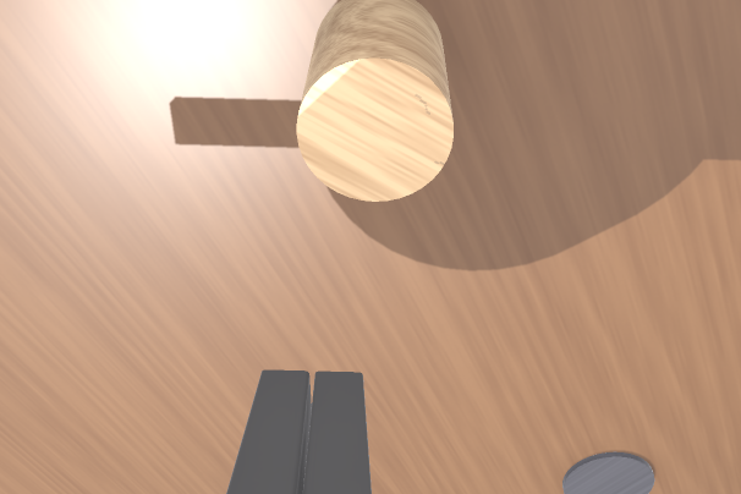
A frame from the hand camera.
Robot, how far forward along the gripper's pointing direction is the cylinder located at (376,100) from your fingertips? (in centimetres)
2 cm.
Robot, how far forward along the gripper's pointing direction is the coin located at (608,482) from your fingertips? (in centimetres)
4 cm.
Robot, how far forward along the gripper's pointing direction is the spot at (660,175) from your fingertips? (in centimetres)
5 cm.
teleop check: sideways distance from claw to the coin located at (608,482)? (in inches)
3 in right.
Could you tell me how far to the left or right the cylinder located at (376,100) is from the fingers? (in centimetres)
1 cm right.
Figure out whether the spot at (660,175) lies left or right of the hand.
Right.
